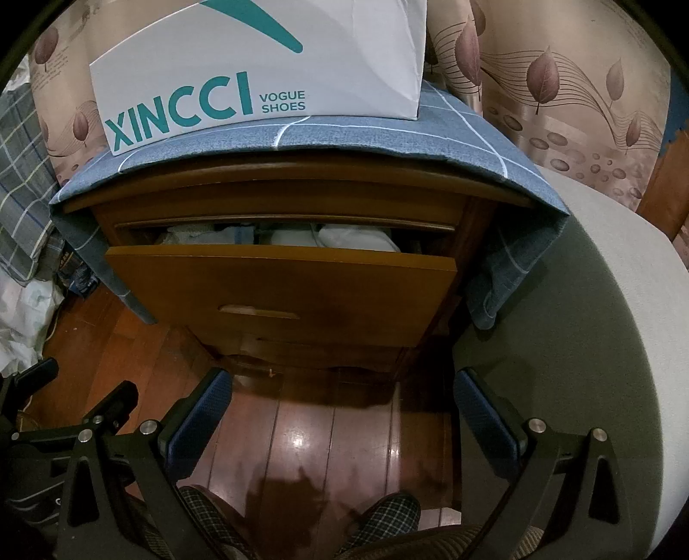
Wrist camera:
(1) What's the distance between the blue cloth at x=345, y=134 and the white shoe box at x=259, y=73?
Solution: Around 8.3 centimetres
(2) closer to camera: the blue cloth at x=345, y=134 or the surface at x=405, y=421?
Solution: The blue cloth at x=345, y=134
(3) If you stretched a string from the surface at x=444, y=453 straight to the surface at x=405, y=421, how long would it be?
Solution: Around 10.7 centimetres
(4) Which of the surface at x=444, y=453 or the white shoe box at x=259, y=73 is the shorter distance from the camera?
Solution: The white shoe box at x=259, y=73
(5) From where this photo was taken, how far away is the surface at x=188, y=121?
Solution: Around 14.6 centimetres
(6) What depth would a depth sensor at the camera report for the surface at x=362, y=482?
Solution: Around 39.4 centimetres
